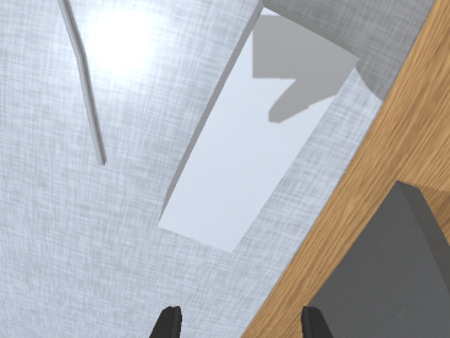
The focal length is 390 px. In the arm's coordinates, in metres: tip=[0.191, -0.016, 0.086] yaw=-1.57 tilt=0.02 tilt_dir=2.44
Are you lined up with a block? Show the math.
Block: pixel (254, 124)
Where the gripper would land: (244, 155)
Offset right in the image ≈ 0.004 m
Offset up in the image ≈ 0.015 m
Image right, in the arm's axes = (cos(yaw), sin(yaw)) = (cos(-1.57), sin(-1.57)) = (0.001, -1.000)
Image up, in the arm's axes = (-sin(yaw), cos(yaw)) = (1.000, 0.001)
Move = offset right · image right + offset up · image up = 0.004 · (0.001, -1.000) + 0.015 · (1.000, 0.001) = (0.015, -0.004) m
Target = tip + move = (0.191, -0.016) + (0.015, -0.004) = (0.206, -0.020) m
Distance to move = √(0.015² + (-0.004)²) = 0.016 m
Lined up (within 0.02 m)? 0.016 < 0.02, so yes
